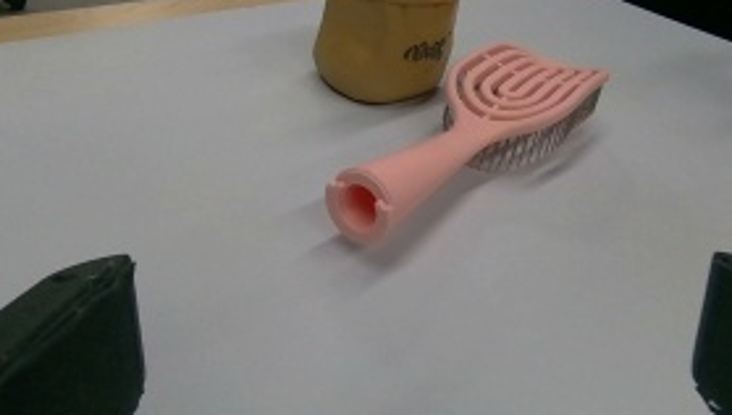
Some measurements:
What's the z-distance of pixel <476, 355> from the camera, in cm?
19.8 cm
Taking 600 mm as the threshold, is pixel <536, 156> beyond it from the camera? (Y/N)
N
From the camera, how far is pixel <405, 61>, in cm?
32.8 cm
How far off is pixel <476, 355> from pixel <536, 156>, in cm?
15.1 cm
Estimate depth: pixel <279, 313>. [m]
0.200 m
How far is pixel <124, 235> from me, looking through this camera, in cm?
22.1 cm
